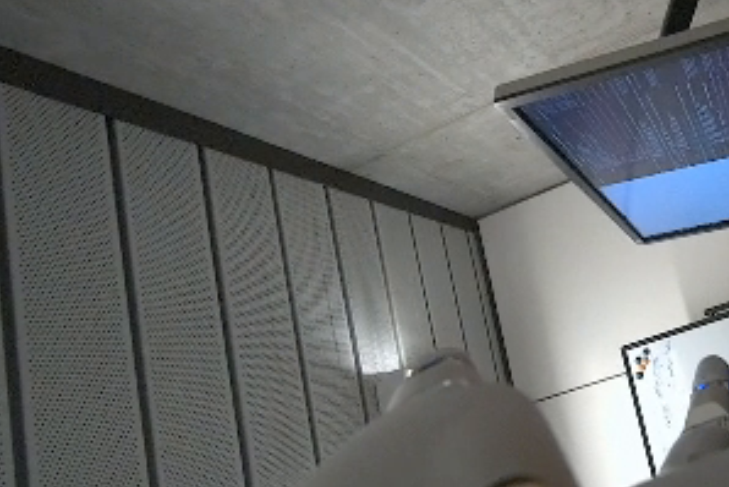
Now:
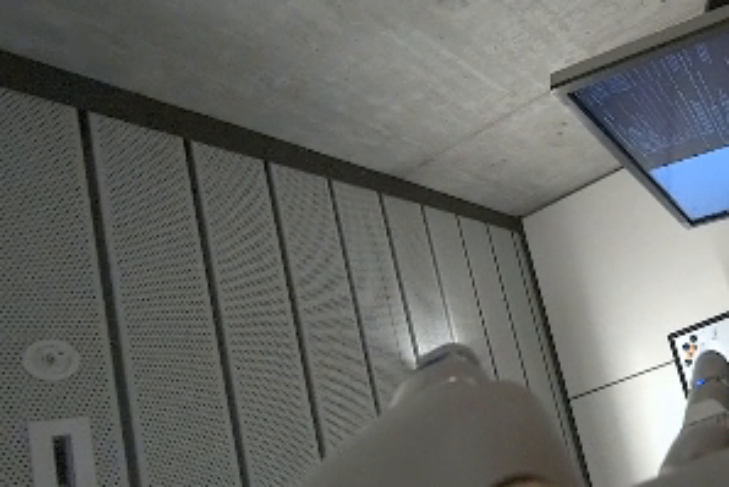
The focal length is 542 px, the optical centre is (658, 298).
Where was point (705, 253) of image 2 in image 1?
[660, 268]
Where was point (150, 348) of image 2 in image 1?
[51, 342]
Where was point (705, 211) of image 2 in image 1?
[657, 230]
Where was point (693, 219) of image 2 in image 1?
[645, 236]
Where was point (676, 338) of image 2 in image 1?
[629, 350]
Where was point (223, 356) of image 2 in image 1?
[137, 352]
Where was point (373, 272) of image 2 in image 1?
[313, 269]
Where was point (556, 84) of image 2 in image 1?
[501, 97]
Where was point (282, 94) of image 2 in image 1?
[220, 77]
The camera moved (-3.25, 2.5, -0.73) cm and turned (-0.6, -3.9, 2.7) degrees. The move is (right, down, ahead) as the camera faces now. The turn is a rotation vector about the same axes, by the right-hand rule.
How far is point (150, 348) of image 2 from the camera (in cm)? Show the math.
Same point in image 1: (51, 342)
Lens distortion: small
Corrected for the turn = (51, 342) rotated by (0.6, 3.9, -2.7) degrees = (131, 359)
Parallax in x = 131 - 150 = -19 px
Pixels from centre = 131 - 658 = -527 px
Depth = (focal length * move right - pixels from centre * move ahead) / parallax = (542 * (-3.25) - (-527) * (-0.73)) / (-19) = (-1761.5 - 384.71) / (-19) = -2146.21 / (-19) = 113.0 cm
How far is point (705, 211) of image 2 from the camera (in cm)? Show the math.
Same point in image 1: (657, 230)
Lens distortion: small
Corrected for the turn = (657, 230) rotated by (0.6, 3.9, -2.7) degrees = (691, 223)
Parallax in x = 691 - 705 = -14 px
Pixels from centre = 691 - 658 = 33 px
Depth = (focal length * move right - pixels from centre * move ahead) / parallax = (542 * (-3.25) - 33 * (-0.73)) / (-14) = (-1761.5 - (-24.09)) / (-14) = -1737.41 / (-14) = 124.1 cm
